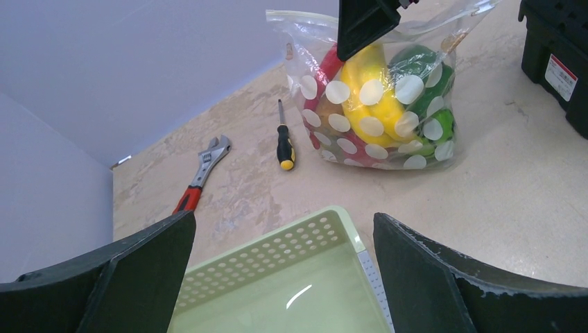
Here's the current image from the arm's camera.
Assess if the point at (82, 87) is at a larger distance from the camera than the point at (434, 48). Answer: yes
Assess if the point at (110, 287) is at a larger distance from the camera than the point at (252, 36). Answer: no
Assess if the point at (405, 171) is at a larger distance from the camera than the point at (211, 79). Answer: no
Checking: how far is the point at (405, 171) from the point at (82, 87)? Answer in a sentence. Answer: Between the point at (405, 171) and the point at (82, 87), the distance is 64.9 cm.
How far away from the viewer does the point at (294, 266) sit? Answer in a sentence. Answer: The distance between the lens and the point at (294, 266) is 40.0 cm.
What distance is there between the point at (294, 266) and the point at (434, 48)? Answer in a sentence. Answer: The actual distance between the point at (294, 266) and the point at (434, 48) is close to 31.2 cm.
